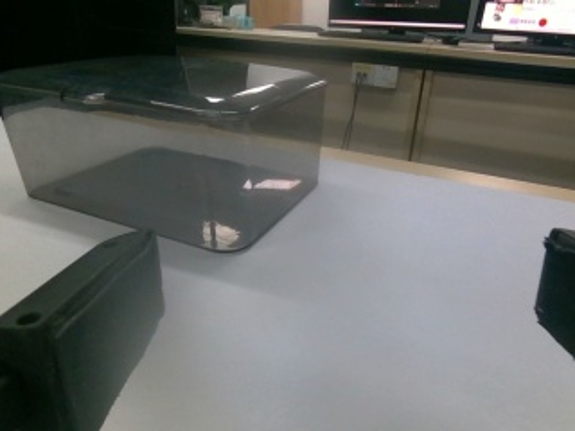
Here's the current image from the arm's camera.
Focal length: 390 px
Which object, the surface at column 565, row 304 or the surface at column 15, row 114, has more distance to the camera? The surface at column 15, row 114, I'd say.
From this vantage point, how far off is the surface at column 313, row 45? The surface at column 313, row 45 sits about 139.1 cm away.
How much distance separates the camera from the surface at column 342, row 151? Somewhere near 55.3 cm.
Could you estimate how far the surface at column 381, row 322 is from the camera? Depth: 21.8 cm.
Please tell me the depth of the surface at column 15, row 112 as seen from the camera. It's about 31.2 cm away.
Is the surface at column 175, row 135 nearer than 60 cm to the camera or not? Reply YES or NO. YES
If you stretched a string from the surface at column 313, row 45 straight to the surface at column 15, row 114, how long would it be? ~124.0 cm
